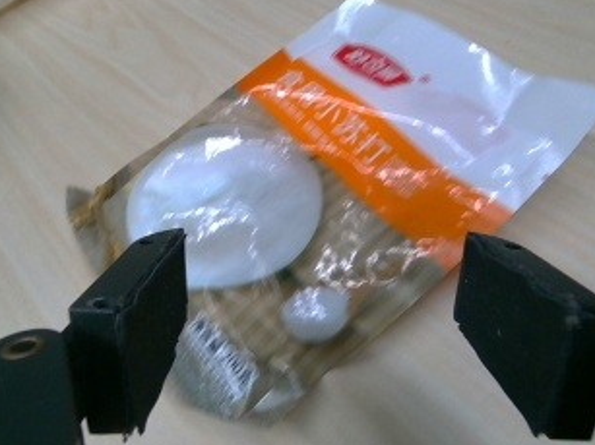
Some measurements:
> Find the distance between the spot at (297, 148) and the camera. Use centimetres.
20.0 centimetres
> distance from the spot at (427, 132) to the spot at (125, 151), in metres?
0.164 metres
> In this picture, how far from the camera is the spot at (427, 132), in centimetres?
19.6 centimetres
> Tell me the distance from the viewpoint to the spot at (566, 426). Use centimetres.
7.1 centimetres
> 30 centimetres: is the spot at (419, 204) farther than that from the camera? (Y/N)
N
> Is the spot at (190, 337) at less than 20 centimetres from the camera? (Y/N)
Y
